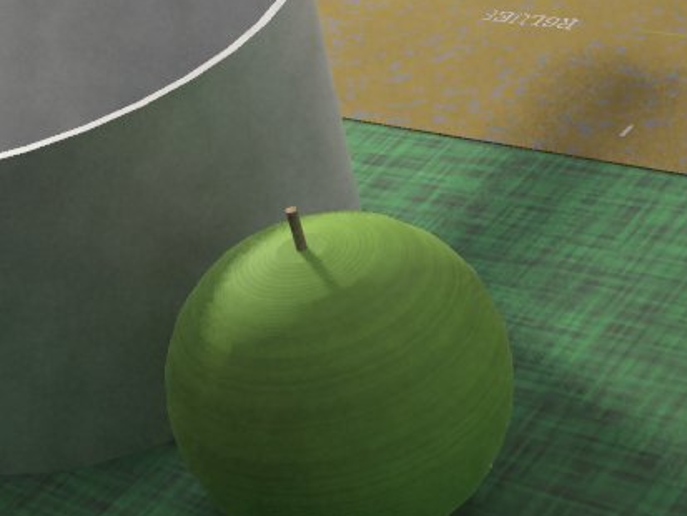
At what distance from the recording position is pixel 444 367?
0.343 m

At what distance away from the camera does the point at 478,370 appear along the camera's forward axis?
35.0 centimetres

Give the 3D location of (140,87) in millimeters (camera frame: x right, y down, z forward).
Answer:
(-69, -58, 551)

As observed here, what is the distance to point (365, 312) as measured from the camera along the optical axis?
34.1cm

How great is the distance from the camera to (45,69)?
546 mm

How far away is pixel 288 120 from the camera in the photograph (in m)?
0.425

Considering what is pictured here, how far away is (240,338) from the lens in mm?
345

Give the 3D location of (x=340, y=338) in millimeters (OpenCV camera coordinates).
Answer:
(-1, 17, 338)

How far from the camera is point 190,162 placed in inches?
15.77

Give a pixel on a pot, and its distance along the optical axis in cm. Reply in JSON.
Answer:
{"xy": [62, 232], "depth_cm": 39.3}

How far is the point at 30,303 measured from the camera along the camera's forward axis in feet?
1.320
